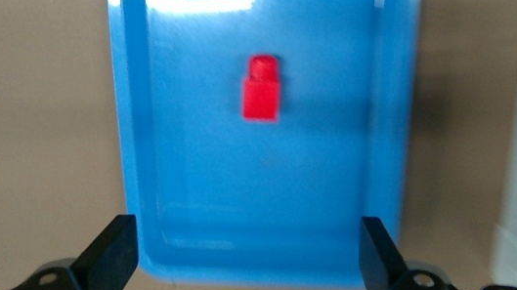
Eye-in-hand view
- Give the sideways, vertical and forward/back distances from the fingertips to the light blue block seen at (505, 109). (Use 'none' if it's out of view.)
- none
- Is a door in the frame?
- No
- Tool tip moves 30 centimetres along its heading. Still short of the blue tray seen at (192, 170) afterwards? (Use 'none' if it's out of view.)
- No
